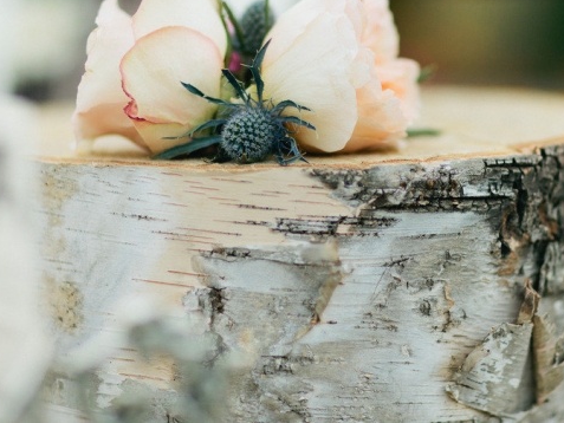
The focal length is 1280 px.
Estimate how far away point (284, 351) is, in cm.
45.5
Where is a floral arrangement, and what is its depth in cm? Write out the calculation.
Pixel: (247, 72)
Opposite edges: (86, 70), (417, 75)
Apparent span = √((417 - 86)² + (75 - 70)²) = 331 px
Physical span ≈ 11.9 cm
Distance from the camera = focal length × physical span / apparent span = 1280 × 11.9 / 331 = 46.0 cm
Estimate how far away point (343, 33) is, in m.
0.449
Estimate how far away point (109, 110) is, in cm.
46.9
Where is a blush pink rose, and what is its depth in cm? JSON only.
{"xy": [153, 60], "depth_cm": 45.1}
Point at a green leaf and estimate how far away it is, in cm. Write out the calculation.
Pixel: (187, 148)
Opposite edges: (151, 157), (221, 137)
Apparent span = √((221 - 151)² + (157 - 137)²) = 73 px
Physical span ≈ 2.6 cm
Distance from the camera = focal length × physical span / apparent span = 1280 × 2.6 / 73 = 45.6 cm
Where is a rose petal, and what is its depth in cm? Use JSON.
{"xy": [104, 77], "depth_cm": 46.0}
